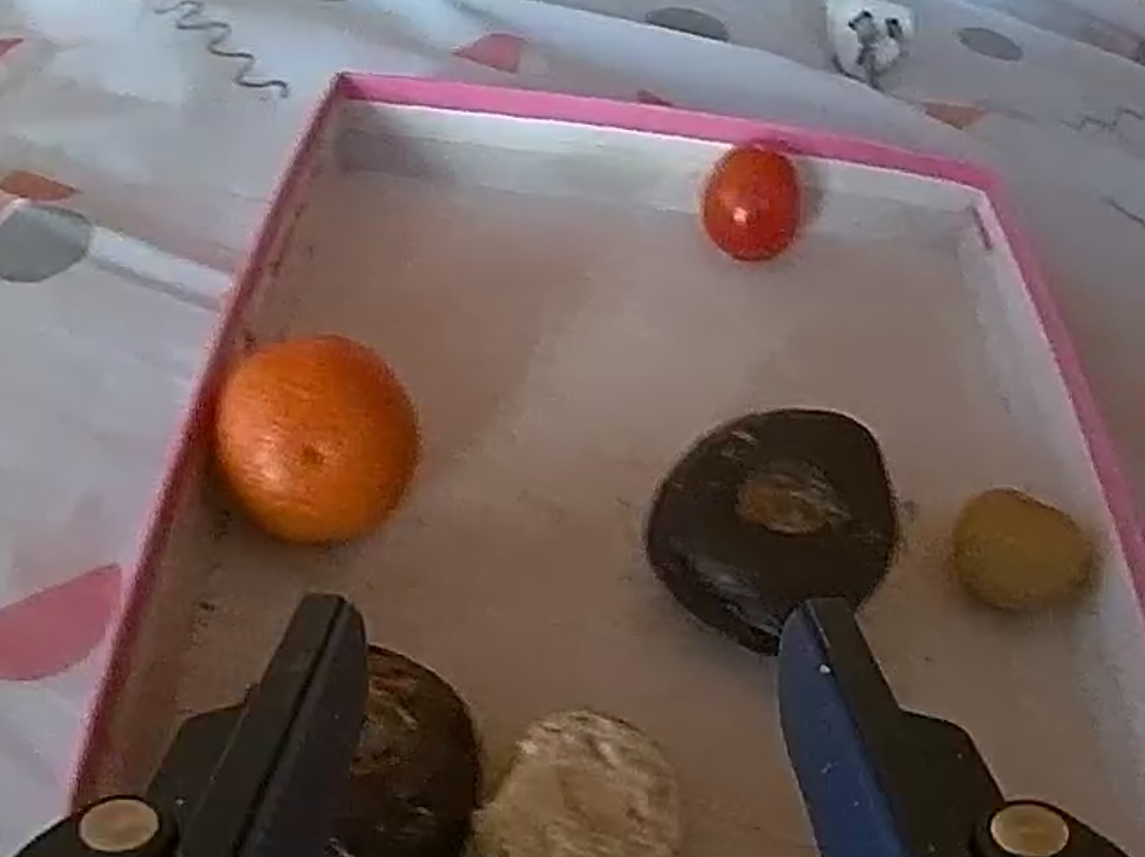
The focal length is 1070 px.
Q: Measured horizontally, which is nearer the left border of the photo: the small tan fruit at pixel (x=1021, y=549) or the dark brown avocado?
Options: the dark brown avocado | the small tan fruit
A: the dark brown avocado
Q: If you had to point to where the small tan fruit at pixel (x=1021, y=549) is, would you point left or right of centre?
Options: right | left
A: right
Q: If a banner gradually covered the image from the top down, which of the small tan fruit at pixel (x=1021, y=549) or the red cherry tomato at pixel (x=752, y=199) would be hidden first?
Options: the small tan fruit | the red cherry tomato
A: the red cherry tomato
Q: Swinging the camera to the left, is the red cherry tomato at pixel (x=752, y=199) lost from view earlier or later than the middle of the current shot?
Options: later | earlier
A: earlier
